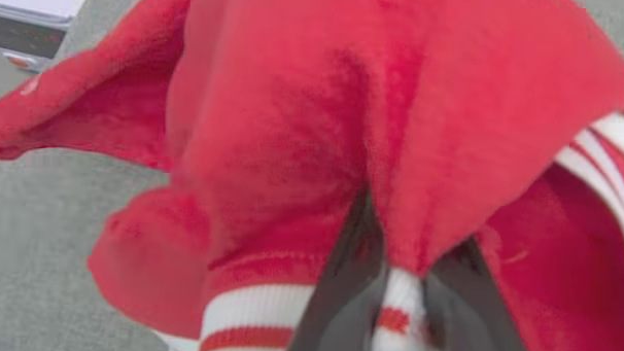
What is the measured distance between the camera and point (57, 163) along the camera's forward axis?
0.833ft

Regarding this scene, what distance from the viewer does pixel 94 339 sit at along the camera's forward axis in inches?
8.61

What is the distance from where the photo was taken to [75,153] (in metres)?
0.25

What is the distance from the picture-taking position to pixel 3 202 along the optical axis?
0.831 feet

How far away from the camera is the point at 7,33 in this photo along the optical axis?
0.60 meters

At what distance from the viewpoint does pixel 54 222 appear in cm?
24.2
